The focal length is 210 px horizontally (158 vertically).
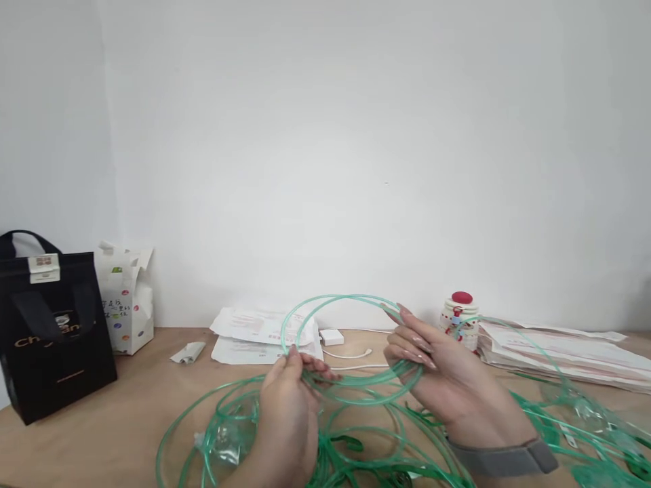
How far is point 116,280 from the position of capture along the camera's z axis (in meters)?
0.42

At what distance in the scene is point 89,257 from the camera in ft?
1.03

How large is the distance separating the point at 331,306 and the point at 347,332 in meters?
0.12

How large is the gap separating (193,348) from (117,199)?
21.53 inches

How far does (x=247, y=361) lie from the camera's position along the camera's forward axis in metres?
0.45

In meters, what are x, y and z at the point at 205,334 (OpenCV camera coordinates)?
(-0.337, 0.333, 0.550)

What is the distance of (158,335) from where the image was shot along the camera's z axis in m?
0.51

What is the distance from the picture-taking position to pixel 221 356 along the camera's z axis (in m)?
0.44

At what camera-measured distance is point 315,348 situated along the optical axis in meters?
0.50

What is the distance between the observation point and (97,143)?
463 millimetres

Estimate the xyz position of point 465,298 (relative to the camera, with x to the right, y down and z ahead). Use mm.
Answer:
(326, 171, 560)

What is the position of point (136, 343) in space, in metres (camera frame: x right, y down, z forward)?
(-0.432, 0.300, 0.428)

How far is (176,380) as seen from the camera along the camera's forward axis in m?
0.37

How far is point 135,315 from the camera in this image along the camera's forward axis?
0.43m
